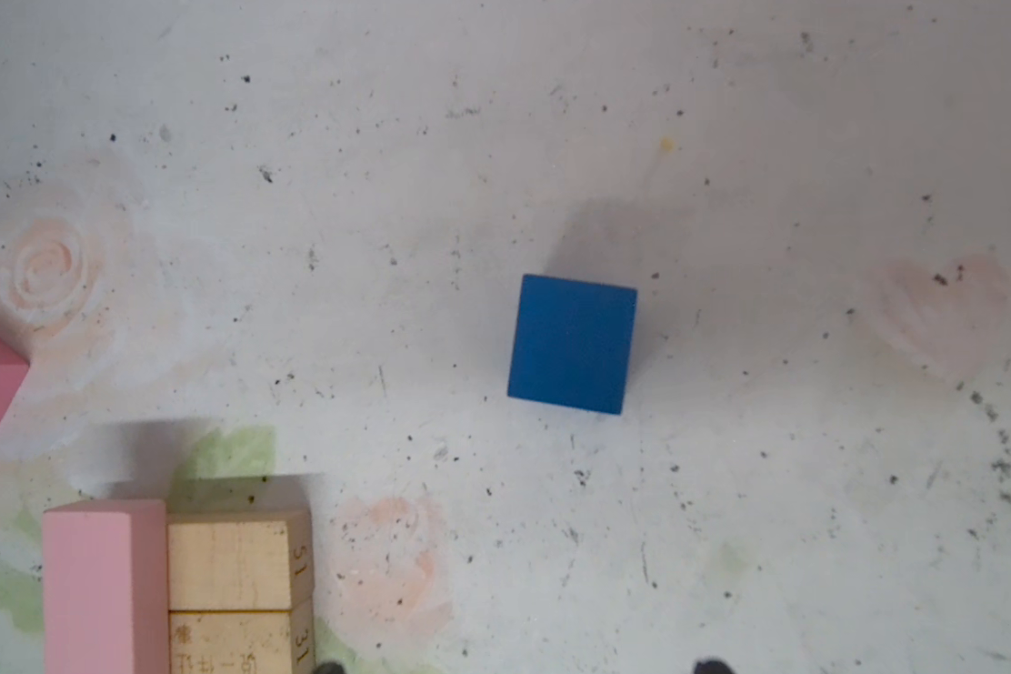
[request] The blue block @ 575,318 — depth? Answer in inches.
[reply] ~6.0 inches
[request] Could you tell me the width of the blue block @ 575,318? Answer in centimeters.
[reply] ~2.9 centimeters
